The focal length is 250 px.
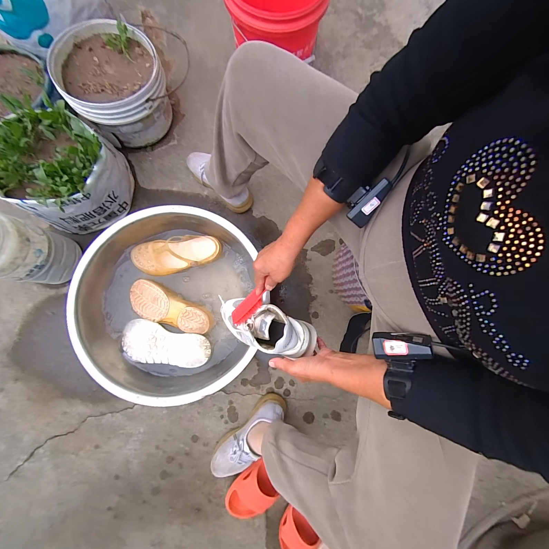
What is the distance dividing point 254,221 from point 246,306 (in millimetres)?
349

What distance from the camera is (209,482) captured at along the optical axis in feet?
2.199

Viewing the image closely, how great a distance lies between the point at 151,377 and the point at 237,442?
0.273 metres

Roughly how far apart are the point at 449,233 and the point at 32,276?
0.837 meters

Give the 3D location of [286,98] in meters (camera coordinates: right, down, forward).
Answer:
(0.017, -0.241, 0.336)

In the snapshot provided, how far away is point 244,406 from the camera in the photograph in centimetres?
69.0

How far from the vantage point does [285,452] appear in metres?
0.501

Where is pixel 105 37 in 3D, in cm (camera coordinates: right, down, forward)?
(-44.1, -62.0, 64.2)

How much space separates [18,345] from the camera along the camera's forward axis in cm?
69.5

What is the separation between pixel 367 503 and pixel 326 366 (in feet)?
0.581

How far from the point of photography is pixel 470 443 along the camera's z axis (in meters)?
0.269

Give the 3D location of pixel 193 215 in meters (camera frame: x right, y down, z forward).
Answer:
(-0.208, -0.149, 0.627)

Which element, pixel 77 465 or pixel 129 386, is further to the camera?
pixel 77 465

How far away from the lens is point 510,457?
23.4 centimetres

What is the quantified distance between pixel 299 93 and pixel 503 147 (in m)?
0.262

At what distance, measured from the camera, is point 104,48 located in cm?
64.5

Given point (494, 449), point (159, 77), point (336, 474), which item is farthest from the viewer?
point (159, 77)

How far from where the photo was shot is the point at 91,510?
64.5cm

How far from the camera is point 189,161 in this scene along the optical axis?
2.464ft

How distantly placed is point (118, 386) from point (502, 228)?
0.701m

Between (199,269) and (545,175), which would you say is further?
(199,269)

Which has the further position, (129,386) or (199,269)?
(199,269)

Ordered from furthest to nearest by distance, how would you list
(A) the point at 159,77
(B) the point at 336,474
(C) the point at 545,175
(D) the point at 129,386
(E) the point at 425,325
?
(A) the point at 159,77, (D) the point at 129,386, (B) the point at 336,474, (E) the point at 425,325, (C) the point at 545,175
